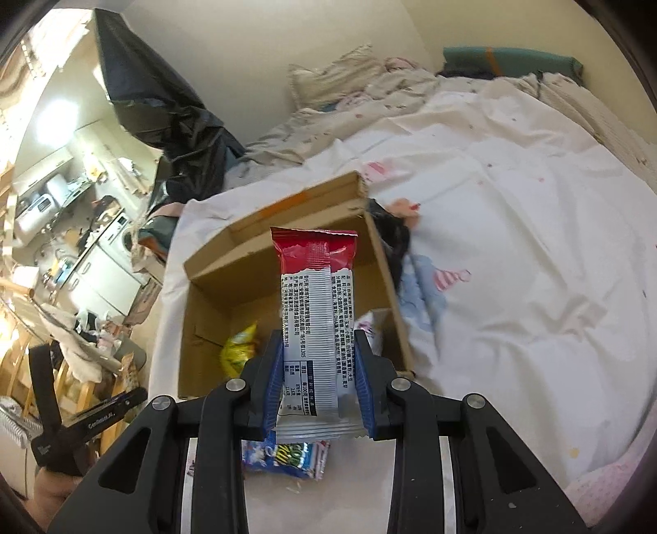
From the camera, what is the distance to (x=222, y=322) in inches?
15.65

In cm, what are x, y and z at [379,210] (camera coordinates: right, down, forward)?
(10.1, -10.4, 40.1)

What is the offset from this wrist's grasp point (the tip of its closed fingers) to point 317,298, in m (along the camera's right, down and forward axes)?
(-0.002, -0.025, -0.017)

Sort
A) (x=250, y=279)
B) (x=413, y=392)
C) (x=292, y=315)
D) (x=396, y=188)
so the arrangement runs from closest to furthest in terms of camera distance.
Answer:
1. (x=413, y=392)
2. (x=292, y=315)
3. (x=250, y=279)
4. (x=396, y=188)

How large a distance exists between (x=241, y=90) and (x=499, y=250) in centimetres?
171.0

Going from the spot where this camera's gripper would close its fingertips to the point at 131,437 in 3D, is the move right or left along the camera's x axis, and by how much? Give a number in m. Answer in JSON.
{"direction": "left", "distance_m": 0.056}

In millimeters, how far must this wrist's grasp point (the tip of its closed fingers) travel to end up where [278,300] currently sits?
275

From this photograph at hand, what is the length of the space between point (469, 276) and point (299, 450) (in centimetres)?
28.3

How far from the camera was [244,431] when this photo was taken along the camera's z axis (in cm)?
6.4

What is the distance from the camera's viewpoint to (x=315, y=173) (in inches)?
30.36

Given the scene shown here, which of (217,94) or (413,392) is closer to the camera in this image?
(413,392)

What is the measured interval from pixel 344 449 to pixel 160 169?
3.687ft

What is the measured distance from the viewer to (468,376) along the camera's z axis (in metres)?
0.214

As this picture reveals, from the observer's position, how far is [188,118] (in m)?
0.843

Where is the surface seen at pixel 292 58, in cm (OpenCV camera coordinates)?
(-16.5, -136.2, 116.9)

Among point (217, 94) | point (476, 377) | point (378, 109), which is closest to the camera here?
point (476, 377)

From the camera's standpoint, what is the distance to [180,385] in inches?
10.76

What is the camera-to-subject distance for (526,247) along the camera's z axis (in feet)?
0.799

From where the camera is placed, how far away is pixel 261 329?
0.383 metres

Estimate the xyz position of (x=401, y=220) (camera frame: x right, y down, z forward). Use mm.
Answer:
(134, -84, 385)

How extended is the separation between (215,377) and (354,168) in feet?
1.923

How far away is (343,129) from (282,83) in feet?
2.984

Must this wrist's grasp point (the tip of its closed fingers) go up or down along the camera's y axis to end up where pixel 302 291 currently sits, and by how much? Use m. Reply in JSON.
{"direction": "up", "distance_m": 0.028}

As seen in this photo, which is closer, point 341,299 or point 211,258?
point 341,299

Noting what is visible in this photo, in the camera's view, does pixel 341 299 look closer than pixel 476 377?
Yes

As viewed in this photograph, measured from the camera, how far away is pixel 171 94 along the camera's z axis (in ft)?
2.703

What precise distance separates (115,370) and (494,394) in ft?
6.025
